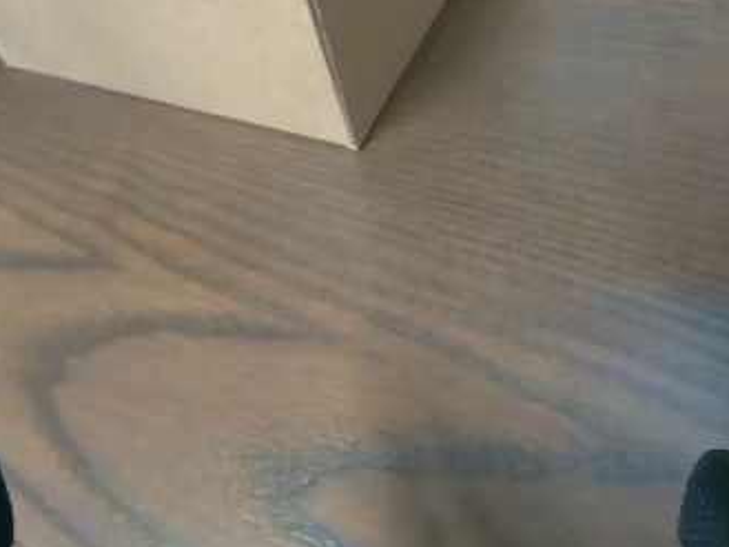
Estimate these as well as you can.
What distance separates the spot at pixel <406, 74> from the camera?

about 28.0 centimeters

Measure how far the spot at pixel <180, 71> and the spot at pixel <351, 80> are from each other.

about 7.1 centimeters

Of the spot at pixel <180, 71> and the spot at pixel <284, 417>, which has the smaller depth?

the spot at pixel <284, 417>

